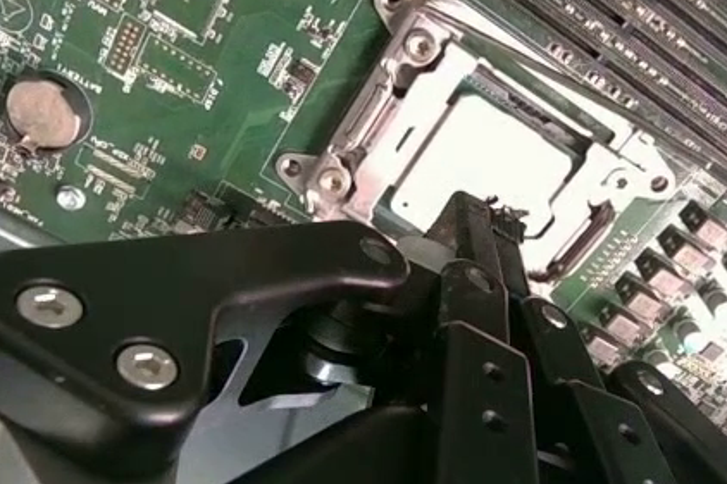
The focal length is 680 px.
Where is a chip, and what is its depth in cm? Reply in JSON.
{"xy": [484, 155], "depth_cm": 19.2}
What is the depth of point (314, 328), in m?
0.11
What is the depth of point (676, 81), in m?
0.19
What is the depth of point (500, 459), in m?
0.08
